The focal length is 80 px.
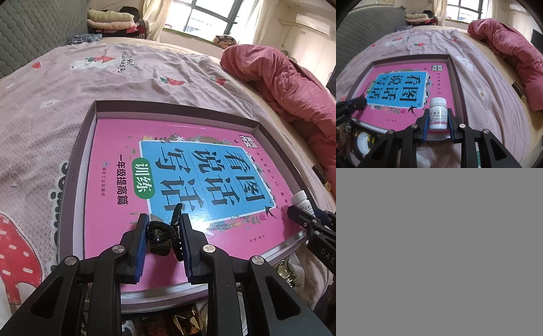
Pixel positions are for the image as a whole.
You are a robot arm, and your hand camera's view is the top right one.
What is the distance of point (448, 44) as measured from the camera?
402mm

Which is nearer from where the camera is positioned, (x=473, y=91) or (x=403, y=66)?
(x=473, y=91)

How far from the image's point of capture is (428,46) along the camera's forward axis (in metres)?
0.361

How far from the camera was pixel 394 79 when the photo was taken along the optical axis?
191 millimetres

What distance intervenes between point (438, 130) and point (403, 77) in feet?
0.546

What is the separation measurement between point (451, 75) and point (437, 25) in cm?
245.3

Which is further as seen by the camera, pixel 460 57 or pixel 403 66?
pixel 460 57

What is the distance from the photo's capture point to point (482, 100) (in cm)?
16.8

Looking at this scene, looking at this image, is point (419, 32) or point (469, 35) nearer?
point (419, 32)

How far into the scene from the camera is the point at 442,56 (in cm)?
23.5

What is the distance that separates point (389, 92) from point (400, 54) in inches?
8.95

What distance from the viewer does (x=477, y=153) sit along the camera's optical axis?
94mm

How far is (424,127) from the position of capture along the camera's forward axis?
0.074 meters

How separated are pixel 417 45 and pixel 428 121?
15.99 inches

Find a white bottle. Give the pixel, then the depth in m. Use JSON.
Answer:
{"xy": [438, 113], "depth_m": 0.099}

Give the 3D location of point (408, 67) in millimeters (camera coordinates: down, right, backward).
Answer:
(-72, -95, -229)

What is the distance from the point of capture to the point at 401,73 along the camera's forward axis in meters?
0.209

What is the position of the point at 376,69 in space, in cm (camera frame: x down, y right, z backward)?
(-8.0, -23.6, -22.5)
